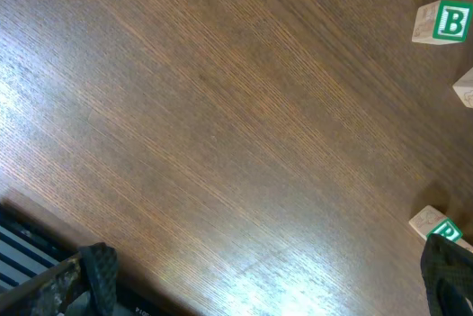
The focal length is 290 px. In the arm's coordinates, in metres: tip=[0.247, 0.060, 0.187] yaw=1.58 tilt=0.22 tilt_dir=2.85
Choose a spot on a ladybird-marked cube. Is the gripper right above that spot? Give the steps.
Ladybird-marked cube: at (444, 15)
Going straight down, the gripper lands at: (246, 139)
Error right in the picture ≈ 0.163 m
Error up in the picture ≈ 0.111 m
Picture right, in the arm's axes = (cos(yaw), sin(yaw)) = (cos(1.58), sin(1.58)) = (-0.009, 1.000)
Picture up, in the arm's axes = (-sin(yaw), cos(yaw)) = (-1.000, -0.009)
Move = error right × picture right + error up × picture up = 0.163 × (-0.009, 1.000) + 0.111 × (-1.000, -0.009) = (-0.112, 0.162) m
Goal = tip + move = (0.247, 0.060) + (-0.112, 0.162) = (0.135, 0.222) m
Distance to move = √((-0.112)² + 0.162²) = 0.197 m
Lined up (within 0.02 m)? 0.197 ≥ 0.02, so no
